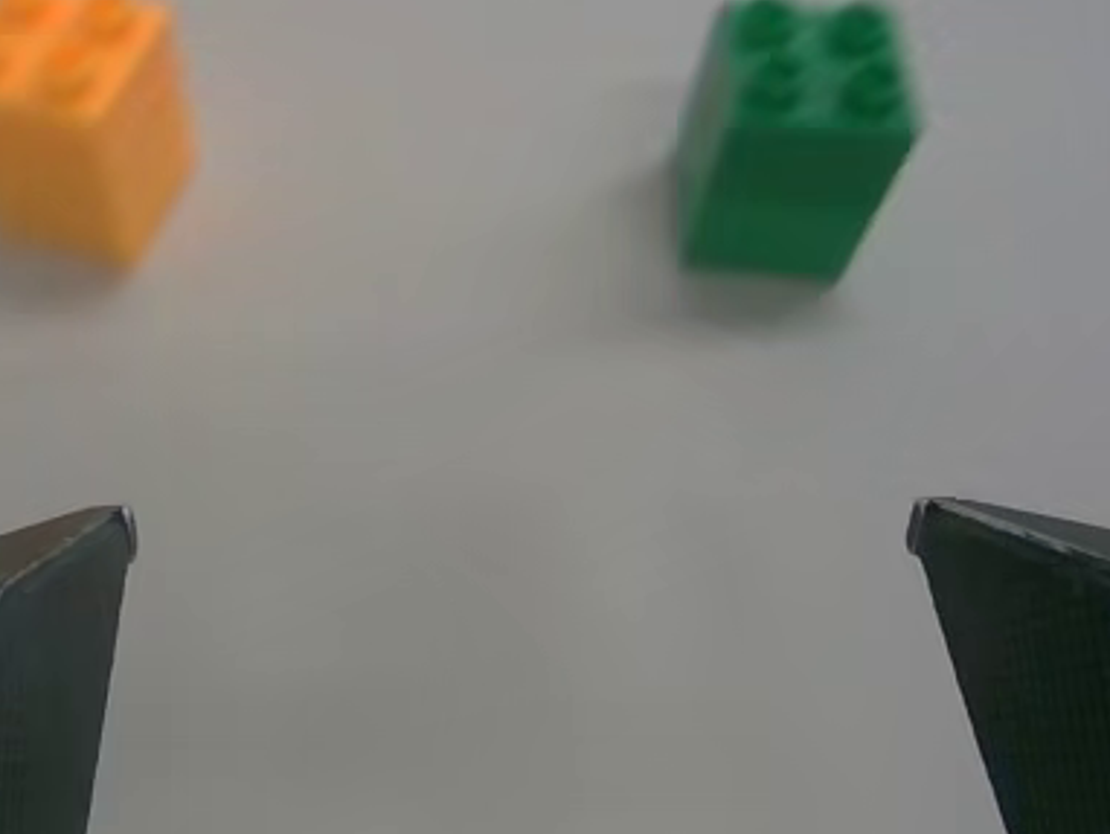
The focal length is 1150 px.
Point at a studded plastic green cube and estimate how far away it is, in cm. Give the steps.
Pixel: (800, 120)
Edges: (783, 273), (811, 7)
Apparent size = √((811 − 783)² + (273 − 7)²) = 267 px
Physical size ≈ 4.1 cm
Depth = focal length × physical size ÷ apparent size = 1150 × 4.1 ÷ 267 = 17.7 cm
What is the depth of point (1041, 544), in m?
0.08
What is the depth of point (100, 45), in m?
0.17
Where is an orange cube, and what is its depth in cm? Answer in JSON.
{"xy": [59, 88], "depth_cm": 16.4}
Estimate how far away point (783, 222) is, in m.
0.18
